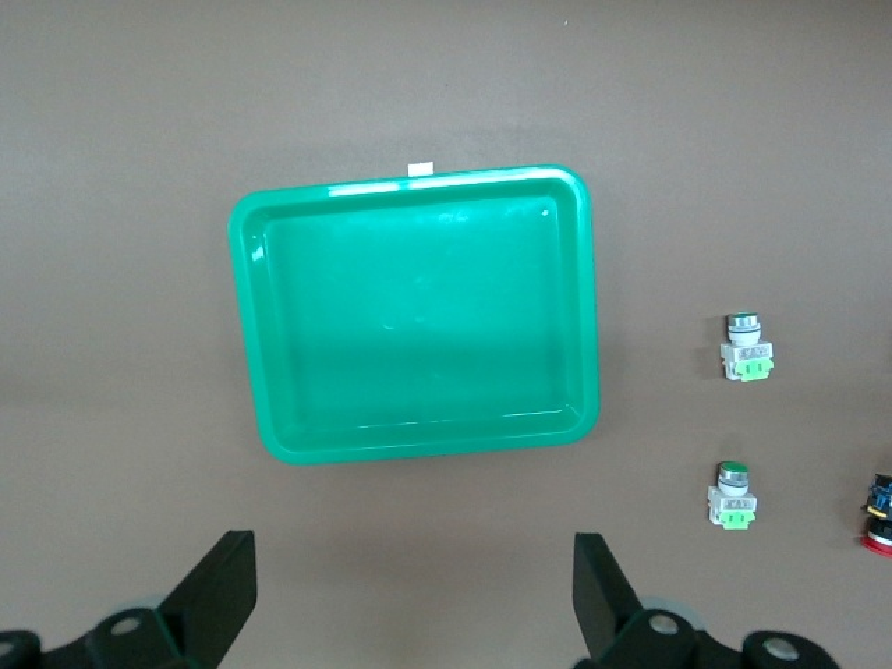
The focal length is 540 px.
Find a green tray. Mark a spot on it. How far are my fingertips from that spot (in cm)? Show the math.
Where the fingertips would meet: pixel (416, 544), depth ~ 16.4 cm
Green tray: pixel (416, 307), depth ~ 53.6 cm
Ahead = object depth - fingertip depth = 53.6 - 16.4 = 37.2 cm
Right of the fingertips ~ -2.4 cm
Down from the fingertips ~ -9.5 cm
Total distance = sqrt(ahead**2 + right**2 + down**2) = sqrt(37.2**2 + (-2.4)**2 + (-9.5)**2) = 38.5 cm
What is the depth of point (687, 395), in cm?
55.0
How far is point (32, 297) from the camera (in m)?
0.539
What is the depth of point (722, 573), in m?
0.586
